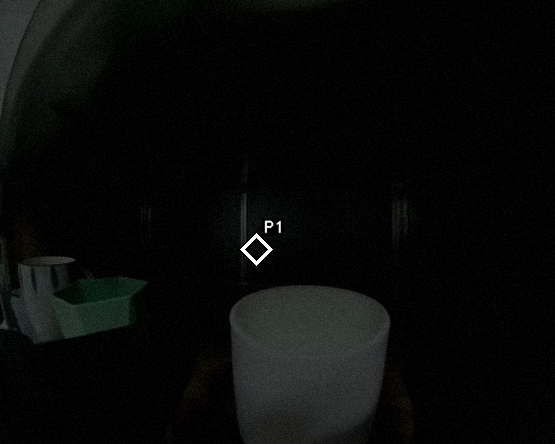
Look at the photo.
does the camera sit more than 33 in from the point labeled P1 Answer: No.
